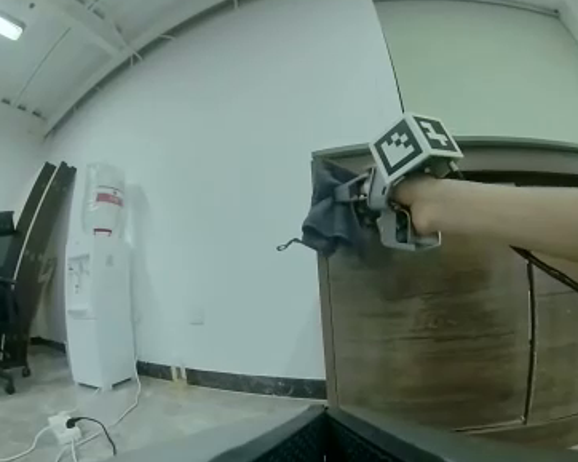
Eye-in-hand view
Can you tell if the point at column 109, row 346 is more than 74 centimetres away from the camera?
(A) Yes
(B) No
A
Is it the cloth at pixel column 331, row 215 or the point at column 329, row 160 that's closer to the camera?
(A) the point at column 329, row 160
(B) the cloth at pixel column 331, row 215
B
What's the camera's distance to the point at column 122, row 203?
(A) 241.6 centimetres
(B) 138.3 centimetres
B
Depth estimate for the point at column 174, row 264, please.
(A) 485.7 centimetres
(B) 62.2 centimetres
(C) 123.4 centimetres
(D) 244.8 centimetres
C
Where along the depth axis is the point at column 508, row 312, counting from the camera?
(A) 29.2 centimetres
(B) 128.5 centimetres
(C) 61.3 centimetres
A
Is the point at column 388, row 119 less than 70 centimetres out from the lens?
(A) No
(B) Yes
A
